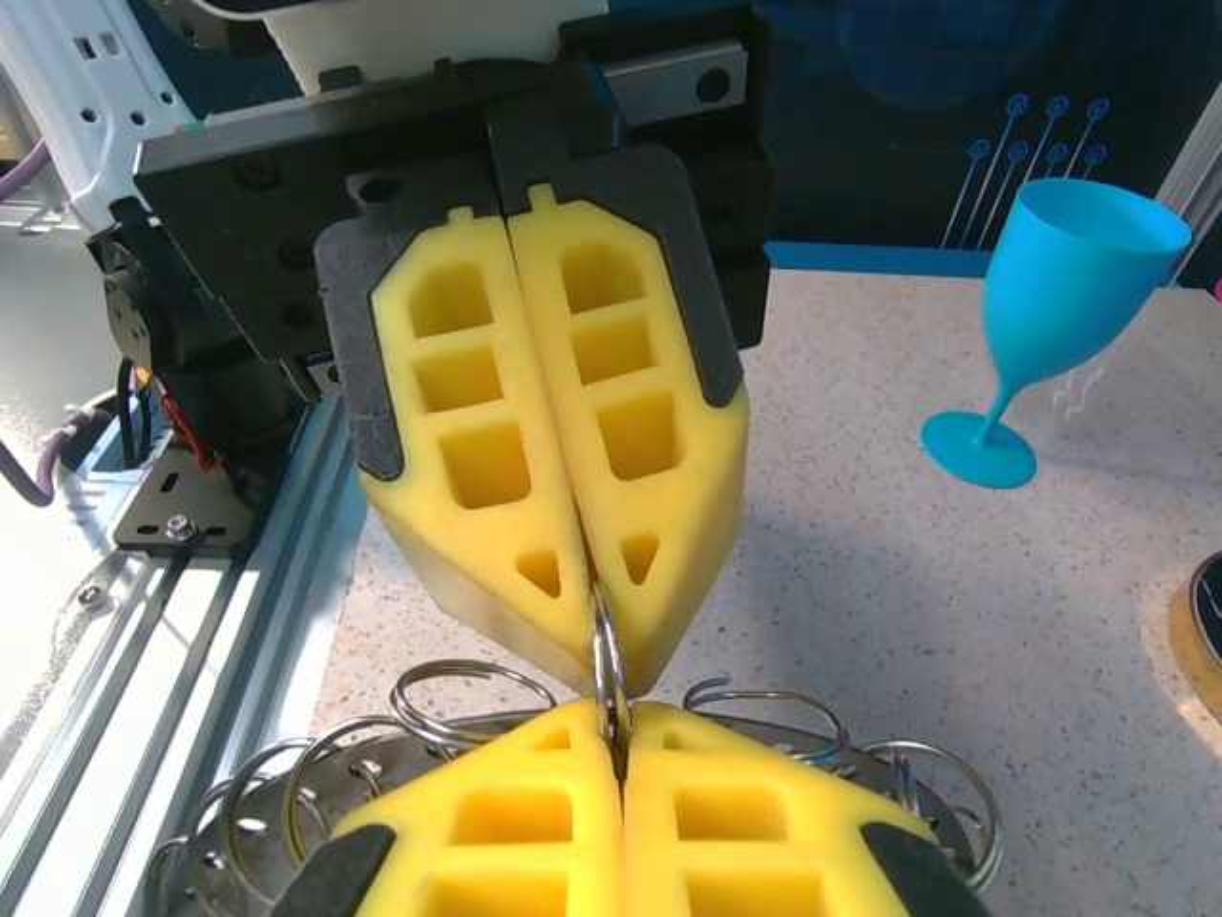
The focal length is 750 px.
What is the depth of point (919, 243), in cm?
73.6
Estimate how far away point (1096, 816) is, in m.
0.319
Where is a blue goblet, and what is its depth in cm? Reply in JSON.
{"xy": [1058, 306], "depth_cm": 38.1}
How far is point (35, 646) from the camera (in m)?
0.345
